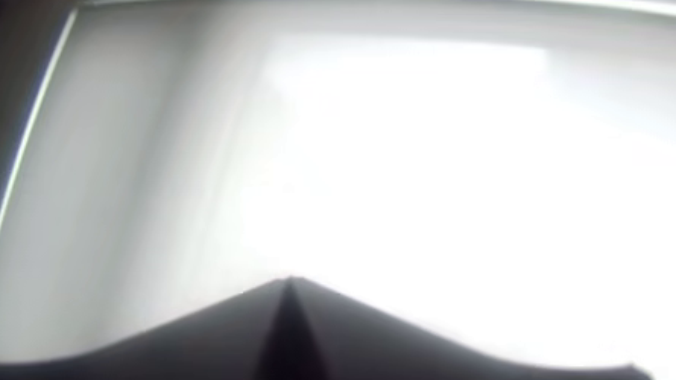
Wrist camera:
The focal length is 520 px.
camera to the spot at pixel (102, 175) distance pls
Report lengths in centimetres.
~109.5 centimetres
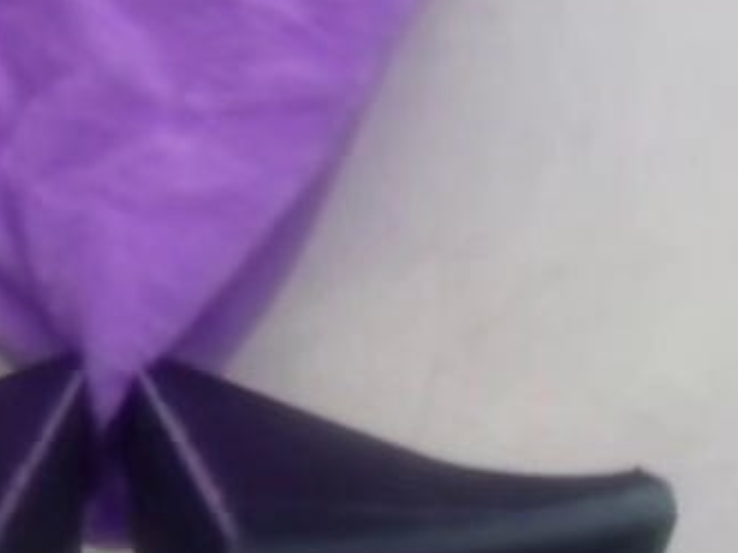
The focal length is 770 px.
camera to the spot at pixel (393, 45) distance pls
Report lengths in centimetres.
~10.7 centimetres
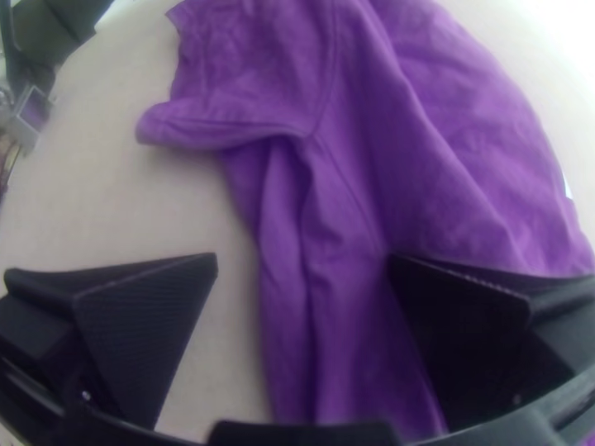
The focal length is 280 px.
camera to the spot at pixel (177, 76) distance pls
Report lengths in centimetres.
~17.4 centimetres
